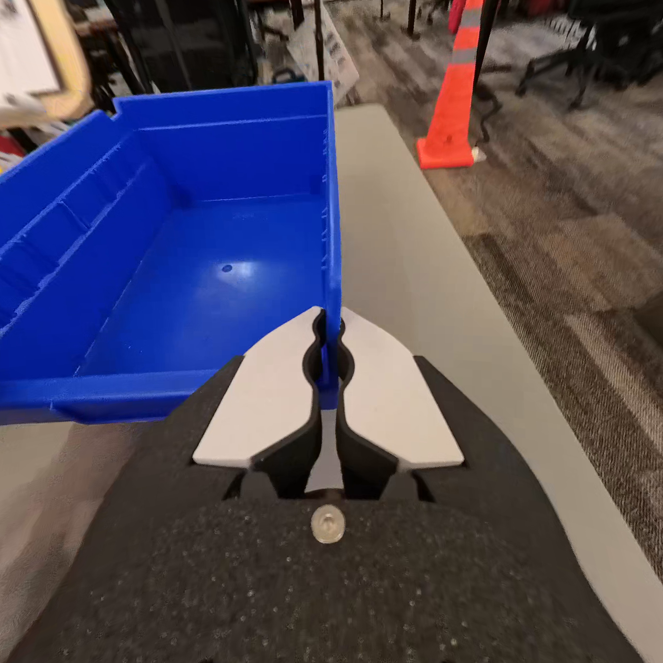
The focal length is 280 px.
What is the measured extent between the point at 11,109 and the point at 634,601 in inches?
25.73

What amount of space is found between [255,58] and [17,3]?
1463 mm

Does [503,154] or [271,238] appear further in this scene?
[503,154]

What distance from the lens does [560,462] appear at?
17.8 centimetres

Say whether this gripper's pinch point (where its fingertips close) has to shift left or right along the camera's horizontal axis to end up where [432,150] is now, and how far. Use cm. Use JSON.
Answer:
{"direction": "right", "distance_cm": 58.2}

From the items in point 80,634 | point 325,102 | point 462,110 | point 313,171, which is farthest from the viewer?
point 462,110

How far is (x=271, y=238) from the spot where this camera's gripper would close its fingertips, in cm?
17.5

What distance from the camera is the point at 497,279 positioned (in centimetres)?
112.6

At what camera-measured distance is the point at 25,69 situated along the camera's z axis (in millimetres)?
302

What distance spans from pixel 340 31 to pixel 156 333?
5.075 metres

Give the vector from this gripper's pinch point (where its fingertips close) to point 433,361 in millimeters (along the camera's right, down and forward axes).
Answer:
(84, 34, 83)

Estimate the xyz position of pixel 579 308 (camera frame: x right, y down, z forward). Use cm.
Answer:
(90.3, -8.4, 101.4)

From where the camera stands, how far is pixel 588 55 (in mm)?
1852

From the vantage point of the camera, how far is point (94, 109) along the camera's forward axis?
226.6cm

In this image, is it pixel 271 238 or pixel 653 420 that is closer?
pixel 271 238

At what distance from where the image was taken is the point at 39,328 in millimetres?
181

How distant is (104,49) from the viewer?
1878mm

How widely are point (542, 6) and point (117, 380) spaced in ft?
16.369

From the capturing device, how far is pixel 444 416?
7.4 cm

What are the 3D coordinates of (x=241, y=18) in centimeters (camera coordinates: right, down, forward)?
(-40.8, -142.2, 126.5)

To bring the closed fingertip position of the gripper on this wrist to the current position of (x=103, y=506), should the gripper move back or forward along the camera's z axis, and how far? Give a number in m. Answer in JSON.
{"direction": "back", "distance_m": 0.088}

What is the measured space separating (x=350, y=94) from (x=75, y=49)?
8.934 ft

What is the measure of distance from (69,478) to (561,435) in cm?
34.9

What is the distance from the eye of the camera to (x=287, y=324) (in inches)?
4.34

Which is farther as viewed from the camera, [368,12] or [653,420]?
[368,12]

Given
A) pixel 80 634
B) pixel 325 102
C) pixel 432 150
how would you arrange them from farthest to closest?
pixel 432 150
pixel 325 102
pixel 80 634

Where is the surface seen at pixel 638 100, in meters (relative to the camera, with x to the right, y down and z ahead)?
(1.979, -1.487, 1.792)
